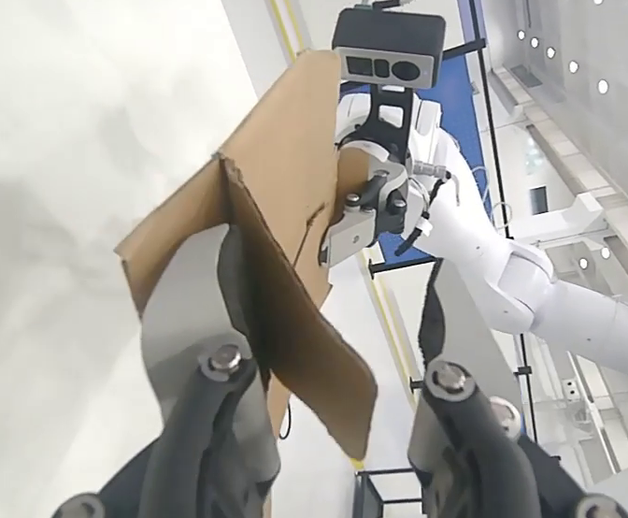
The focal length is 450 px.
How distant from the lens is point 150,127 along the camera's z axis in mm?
423

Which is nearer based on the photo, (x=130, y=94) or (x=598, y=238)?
(x=130, y=94)

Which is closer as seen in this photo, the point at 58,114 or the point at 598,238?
the point at 58,114

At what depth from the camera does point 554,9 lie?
600.9cm

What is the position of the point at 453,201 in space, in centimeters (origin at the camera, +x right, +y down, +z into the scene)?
(14.6, -6.0, 46.0)

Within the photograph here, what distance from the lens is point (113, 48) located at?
390 mm

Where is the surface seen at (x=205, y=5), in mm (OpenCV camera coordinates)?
(-136, -318, 569)

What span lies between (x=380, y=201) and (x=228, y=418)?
231mm

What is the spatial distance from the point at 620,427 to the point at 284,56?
522.2 cm

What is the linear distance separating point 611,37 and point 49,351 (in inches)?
280.88

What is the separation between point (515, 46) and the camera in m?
6.373

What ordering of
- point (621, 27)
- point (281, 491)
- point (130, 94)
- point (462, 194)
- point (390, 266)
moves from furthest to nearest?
point (621, 27)
point (390, 266)
point (281, 491)
point (462, 194)
point (130, 94)

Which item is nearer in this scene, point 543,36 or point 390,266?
point 390,266

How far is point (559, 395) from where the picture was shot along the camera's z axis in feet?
16.220

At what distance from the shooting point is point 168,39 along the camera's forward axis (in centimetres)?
47.5

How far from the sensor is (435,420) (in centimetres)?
7.9

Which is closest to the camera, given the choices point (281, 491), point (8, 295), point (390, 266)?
point (8, 295)

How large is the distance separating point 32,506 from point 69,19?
0.336 meters

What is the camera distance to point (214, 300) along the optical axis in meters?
0.101

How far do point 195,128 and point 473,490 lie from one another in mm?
492

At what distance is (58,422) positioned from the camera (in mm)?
276

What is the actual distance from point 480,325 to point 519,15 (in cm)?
757.5

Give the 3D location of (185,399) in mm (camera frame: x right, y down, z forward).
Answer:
(-23, 25, 81)
